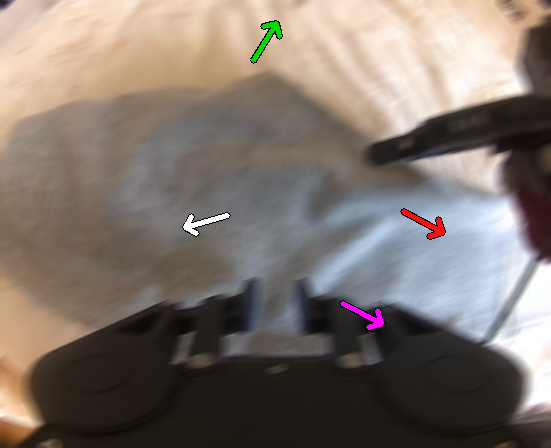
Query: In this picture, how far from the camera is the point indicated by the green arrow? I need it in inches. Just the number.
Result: 8.1
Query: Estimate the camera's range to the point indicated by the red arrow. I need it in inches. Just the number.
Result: 7.1
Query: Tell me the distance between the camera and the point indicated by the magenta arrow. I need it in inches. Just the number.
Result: 3.2
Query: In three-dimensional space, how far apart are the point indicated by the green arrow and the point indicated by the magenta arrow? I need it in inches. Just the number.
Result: 10.9
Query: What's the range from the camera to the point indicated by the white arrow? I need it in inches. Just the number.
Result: 6.2
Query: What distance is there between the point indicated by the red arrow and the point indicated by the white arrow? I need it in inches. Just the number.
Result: 7.6
